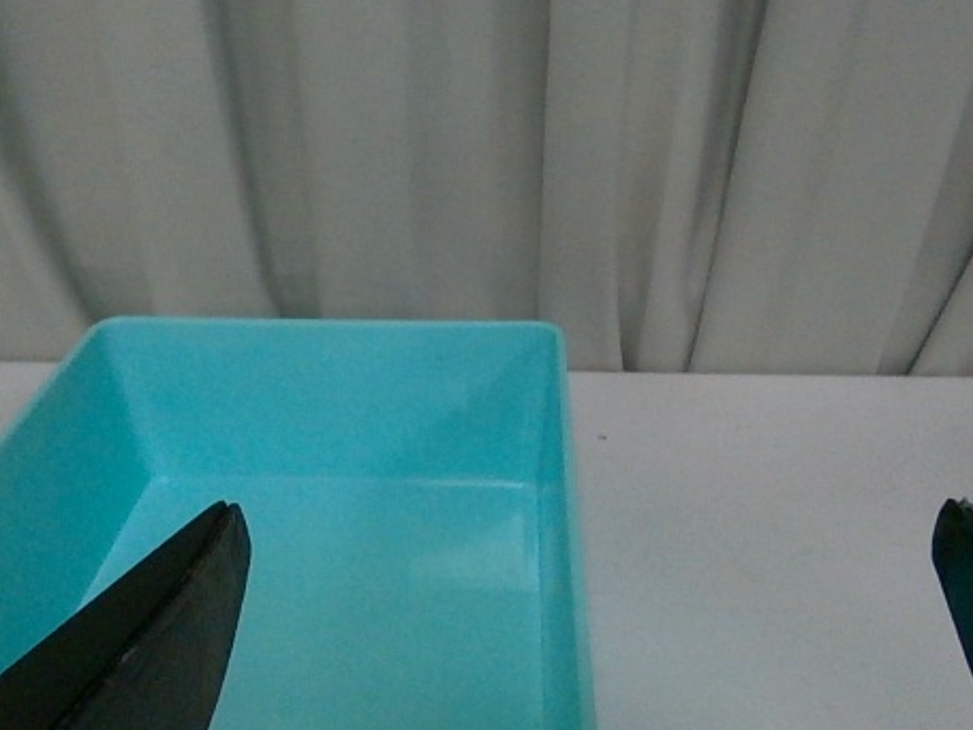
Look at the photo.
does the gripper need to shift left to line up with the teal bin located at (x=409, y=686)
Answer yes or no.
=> yes
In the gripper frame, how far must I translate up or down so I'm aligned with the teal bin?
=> In end-effector coordinates, the vertical delta from the gripper's pointing axis to the teal bin is 9.8 inches down.
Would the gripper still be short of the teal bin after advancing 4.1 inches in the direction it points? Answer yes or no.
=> yes
